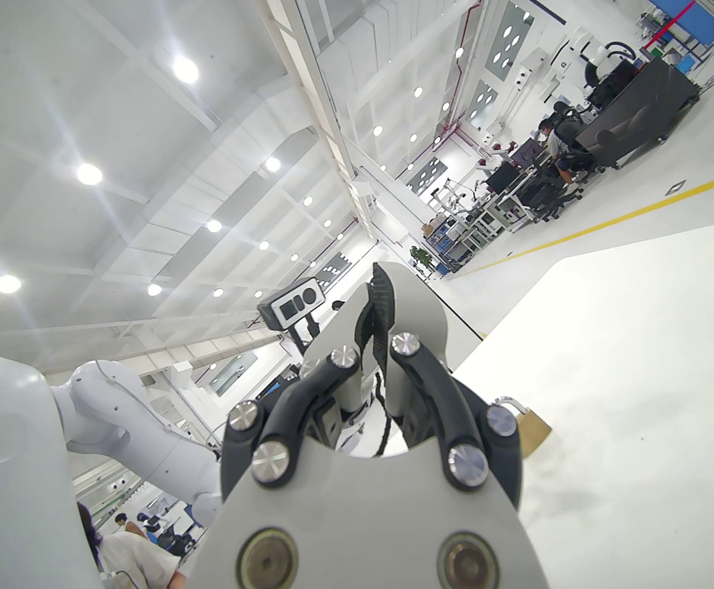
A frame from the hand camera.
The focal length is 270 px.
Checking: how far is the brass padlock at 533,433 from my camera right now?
approx. 29 centimetres
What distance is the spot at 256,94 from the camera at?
approx. 341 centimetres
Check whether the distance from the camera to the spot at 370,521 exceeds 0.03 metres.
yes
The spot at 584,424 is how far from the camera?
approx. 26 centimetres
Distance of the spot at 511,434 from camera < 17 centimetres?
yes
